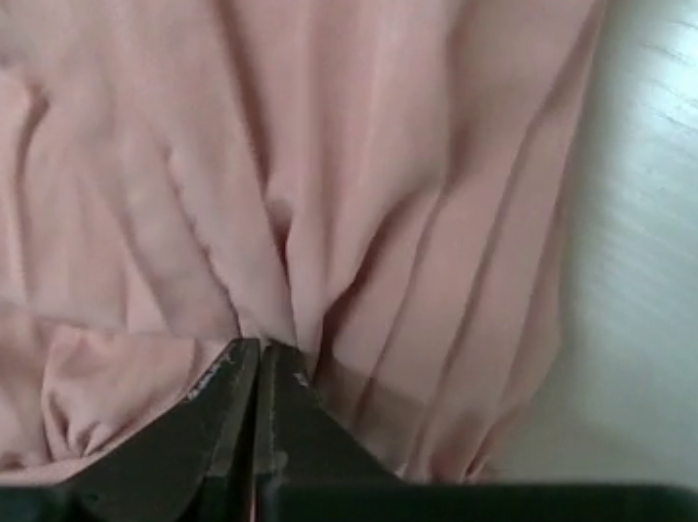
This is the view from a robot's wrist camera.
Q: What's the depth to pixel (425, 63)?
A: It's roughly 117mm from the lens.
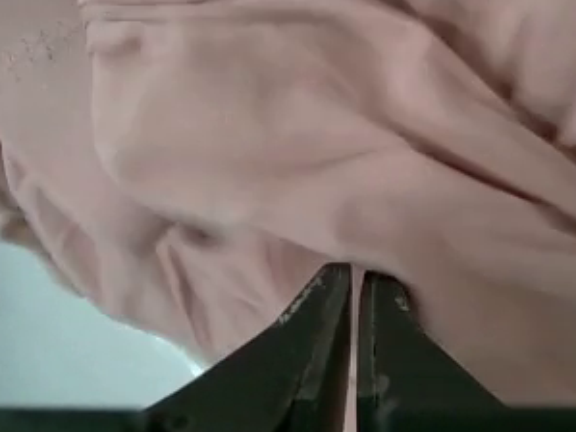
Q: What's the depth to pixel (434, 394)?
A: It's roughly 82mm from the lens.
